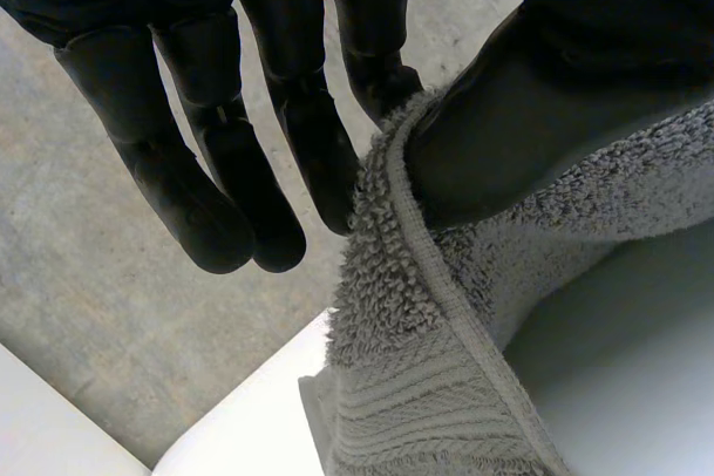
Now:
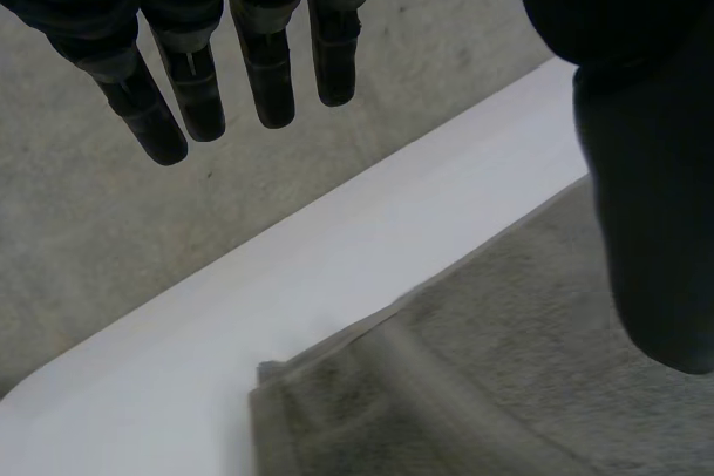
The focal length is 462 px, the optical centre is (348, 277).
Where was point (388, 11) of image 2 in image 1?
[442, 46]
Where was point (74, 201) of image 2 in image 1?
[186, 286]
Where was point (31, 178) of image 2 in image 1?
[150, 273]
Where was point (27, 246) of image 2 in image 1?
[154, 333]
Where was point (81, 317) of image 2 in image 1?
[206, 388]
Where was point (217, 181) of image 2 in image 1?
[306, 243]
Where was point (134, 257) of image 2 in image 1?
[243, 327]
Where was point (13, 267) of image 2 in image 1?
[146, 353]
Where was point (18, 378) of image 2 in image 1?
[162, 449]
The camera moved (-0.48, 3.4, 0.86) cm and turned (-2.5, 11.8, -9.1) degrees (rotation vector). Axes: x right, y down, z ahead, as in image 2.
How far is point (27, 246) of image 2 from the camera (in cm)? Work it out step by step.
In image 1: (154, 333)
Lens distortion: small
Corrected for the turn = (154, 333) rotated by (2.5, -11.8, 9.1) degrees = (25, 275)
Parallax in y = 275 - 246 = 29 px
Pixels from centre = 275 - 277 = -2 px
Depth = (focal length × move down - pixels from centre × move ahead) / parallax = (462 × 3.4 - (-2) × 0.86) / 29 = (1570.8 - (-1.72)) / 29 = 1572.52 / 29 = 54.2 cm
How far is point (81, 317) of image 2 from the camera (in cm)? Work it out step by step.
In image 1: (206, 388)
Lens distortion: small
Corrected for the turn = (206, 388) rotated by (2.5, -11.8, 9.1) degrees = (79, 343)
Parallax in y = 343 - 317 = 26 px
Pixels from centre = 343 - 277 = 66 px
Depth = (focal length × move down - pixels from centre × move ahead) / parallax = (462 × 3.4 - 66 × 0.86) / 26 = (1570.8 - 56.76) / 26 = 1514.04 / 26 = 58.2 cm
